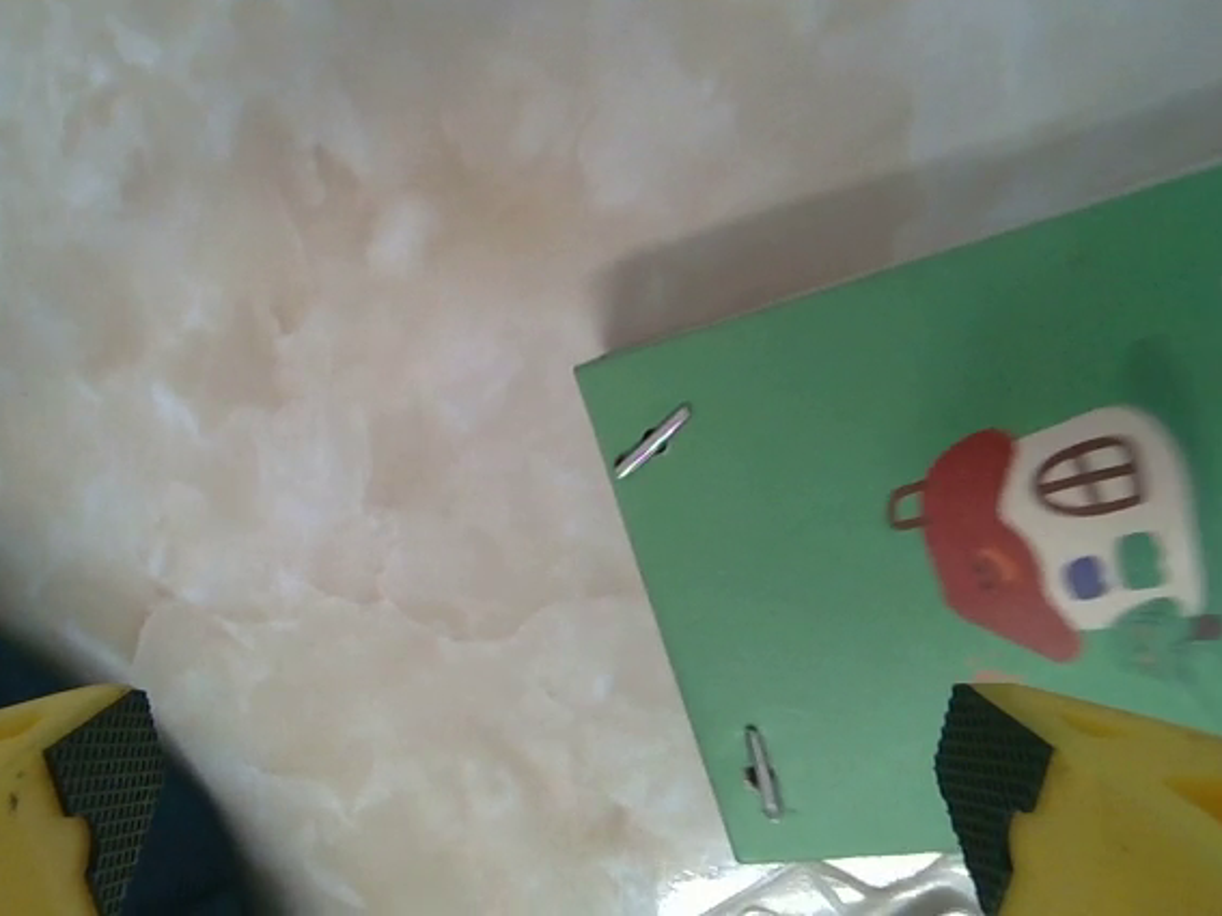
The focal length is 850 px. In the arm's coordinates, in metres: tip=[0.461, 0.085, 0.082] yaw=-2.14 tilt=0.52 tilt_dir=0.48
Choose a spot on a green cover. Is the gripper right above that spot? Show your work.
Green cover: at (949, 468)
Going straight down, the gripper lands at: (689, 566)
Gap right in the picture ≈ 0.036 m
Gap up in the picture ≈ 0.021 m
Picture right, in the arm's axes = (cos(yaw), sin(yaw)) = (cos(-2.14), sin(-2.14)) = (-0.539, -0.842)
Picture up, in the arm's axes = (-sin(yaw), cos(yaw)) = (0.842, -0.539)
Move = gap right × picture right + gap up × picture up = 0.036 × (-0.539, -0.842) + 0.021 × (0.842, -0.539) = (-0.002, -0.042) m
Target = tip + move = (0.461, 0.085) + (-0.002, -0.042) = (0.459, 0.043) m
Distance to move = √((-0.002)² + (-0.042)²) = 0.042 m
Lined up (within 0.02 m)? 0.042 ≥ 0.02, so no
